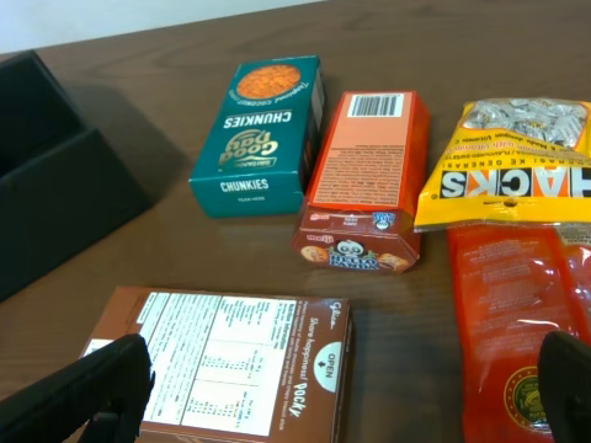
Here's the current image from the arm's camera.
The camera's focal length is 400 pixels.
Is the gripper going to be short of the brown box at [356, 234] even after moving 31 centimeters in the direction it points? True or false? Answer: False.
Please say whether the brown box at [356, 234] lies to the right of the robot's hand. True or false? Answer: True.
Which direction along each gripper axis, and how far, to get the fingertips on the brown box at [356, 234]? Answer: Right 1.0 centimeters; down 3.3 centimeters; forward 13.6 centimeters.
